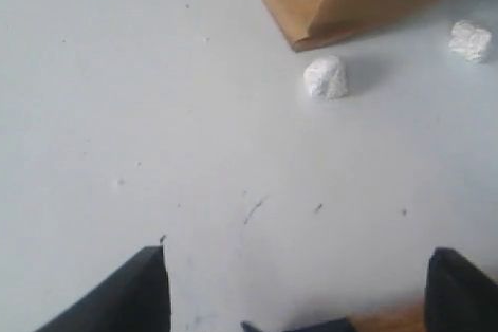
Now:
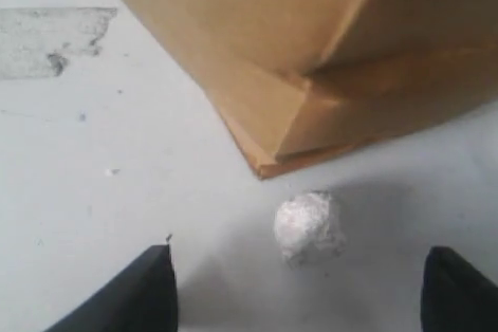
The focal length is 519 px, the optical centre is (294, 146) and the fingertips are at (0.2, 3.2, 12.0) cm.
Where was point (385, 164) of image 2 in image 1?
[372, 49]
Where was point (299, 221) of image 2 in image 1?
[321, 67]
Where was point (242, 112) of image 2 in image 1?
out of view
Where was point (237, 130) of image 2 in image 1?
[282, 16]
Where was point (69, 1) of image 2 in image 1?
out of view
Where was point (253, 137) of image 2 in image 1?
[294, 17]
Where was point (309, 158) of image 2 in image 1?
[325, 39]
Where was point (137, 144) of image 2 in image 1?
[219, 24]
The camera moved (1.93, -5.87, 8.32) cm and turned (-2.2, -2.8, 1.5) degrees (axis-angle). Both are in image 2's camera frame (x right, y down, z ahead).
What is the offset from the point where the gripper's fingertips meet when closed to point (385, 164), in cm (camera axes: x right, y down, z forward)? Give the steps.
Same point in image 1: (372, 49)
Lens distortion: small
Without the rotation = (372, 49) rotated by (2.2, 2.8, -1.5) degrees = (396, 25)
Shift in y = 25 - 164 = -139 px
Pixels from centre = 25 - 146 = -121 px
Depth = (focal length * move down - pixels from centre * move ahead) / shift = (519 * (-5.87) - (-121) * 8.32) / (-139) = (-3046.53 - (-1006.72)) / (-139) = -2039.81 / (-139) = 14.7 cm
Right of the camera = (x - centre x) * depth / focal length = (385 - 294) * 14.7 / 519 = 2.6 cm
Down from the camera = (y - centre y) * depth / focal length = (164 - 146) * 14.7 / 519 = 0.5 cm
Offset = (right, down, depth) - fingertips = (2.6, 0.5, 14.7) - (0.2, 3.2, 12.0) = (2.4, -2.7, 2.7) cm
If I closed now, would that point be between the fingertips? no
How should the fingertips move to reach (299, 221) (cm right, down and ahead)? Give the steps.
Same point in image 1: (321, 67)
Lens distortion: small
Without the rotation = (321, 67) rotated by (2.2, 2.8, -1.5) degrees = (344, 45)
Shift in y = 45 - 221 = -176 px
Pixels from centre = 45 - 146 = -101 px
Depth = (focal length * move down - pixels from centre * move ahead) / shift = (519 * (-5.87) - (-101) * 8.32) / (-176) = (-3046.53 - (-840.32)) / (-176) = -2206.21 / (-176) = 12.5 cm
Right of the camera = (x - centre x) * depth / focal length = (299 - 294) * 12.5 / 519 = 0.1 cm
Down from the camera = (y - centre y) * depth / focal length = (221 - 146) * 12.5 / 519 = 1.8 cm
Offset = (right, down, depth) - fingertips = (0.1, 1.8, 12.5) - (0.2, 3.2, 12.0) = (-0.1, -1.4, 0.5) cm
If I closed now, would that point be between the fingertips? maybe
